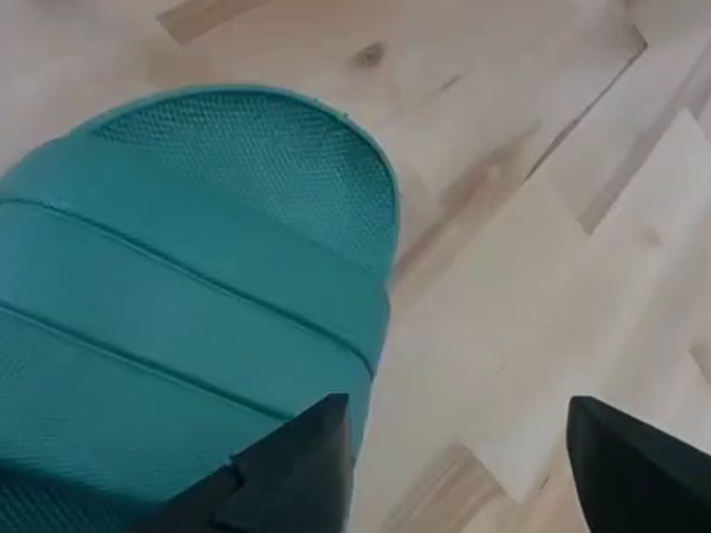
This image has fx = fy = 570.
What's the sideways correction so the jaws line up with the teal slide (metres)? Answer in JSON. Use signs: + is right.
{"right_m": -0.063}
Distance of the teal slide from the lens (metres)? Answer in JSON.
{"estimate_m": 0.112}
